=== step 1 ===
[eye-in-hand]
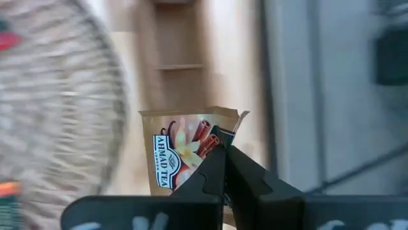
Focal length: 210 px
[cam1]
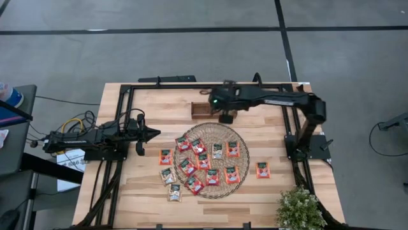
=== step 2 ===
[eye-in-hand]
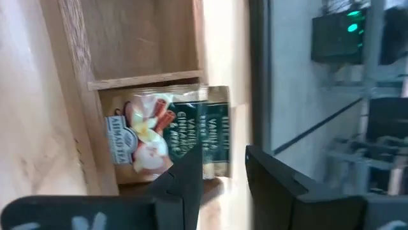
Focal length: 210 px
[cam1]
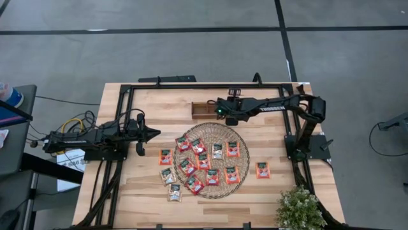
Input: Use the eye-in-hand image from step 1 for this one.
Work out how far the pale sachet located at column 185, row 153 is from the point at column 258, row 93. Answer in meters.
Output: About 0.257m
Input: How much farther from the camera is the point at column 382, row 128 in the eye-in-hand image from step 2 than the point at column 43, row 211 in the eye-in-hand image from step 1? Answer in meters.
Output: 3.452m
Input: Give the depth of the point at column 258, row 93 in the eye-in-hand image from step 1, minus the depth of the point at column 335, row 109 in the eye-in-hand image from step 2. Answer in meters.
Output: -2.721m
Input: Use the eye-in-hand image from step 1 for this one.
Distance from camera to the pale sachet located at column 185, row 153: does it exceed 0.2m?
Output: No
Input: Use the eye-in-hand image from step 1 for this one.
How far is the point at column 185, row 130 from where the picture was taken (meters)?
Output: About 0.119m
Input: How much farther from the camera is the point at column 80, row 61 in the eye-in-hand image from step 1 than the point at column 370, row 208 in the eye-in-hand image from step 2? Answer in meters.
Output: 0.187m
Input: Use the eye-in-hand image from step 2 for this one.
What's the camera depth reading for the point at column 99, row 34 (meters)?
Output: About 0.131m
